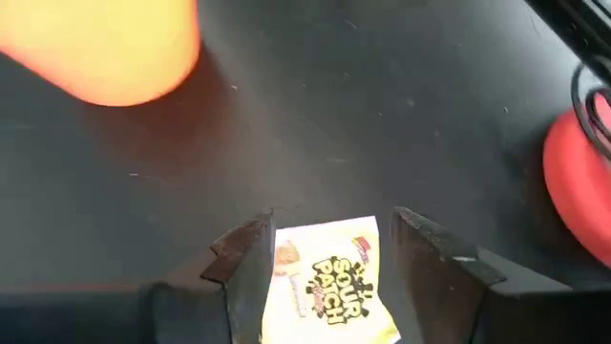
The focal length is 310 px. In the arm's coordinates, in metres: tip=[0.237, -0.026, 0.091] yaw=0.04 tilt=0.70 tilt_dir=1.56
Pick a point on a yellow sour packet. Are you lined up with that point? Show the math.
Yellow sour packet: at (326, 309)
Spot straight below the gripper: (312, 249)
Error right in the picture ≈ 0.008 m
Error up in the picture ≈ -0.036 m
Picture right, in the arm's axes = (cos(yaw), sin(yaw)) = (cos(0.04), sin(0.04)) = (0.999, 0.040)
Picture up, in the arm's axes = (-sin(yaw), cos(yaw)) = (-0.040, 0.999)
Move = error right * picture right + error up * picture up = 0.008 * (0.999, 0.040) + (-0.036) * (-0.040, 0.999) = (0.009, -0.036) m
New position = tip + move = (0.237, -0.026) + (0.009, -0.036) = (0.246, -0.062) m
Length of the move = sqrt(0.009^2 + (-0.036)^2) = 0.037 m
Lined up (within 0.02 m)? 0.037 >= 0.02, so no
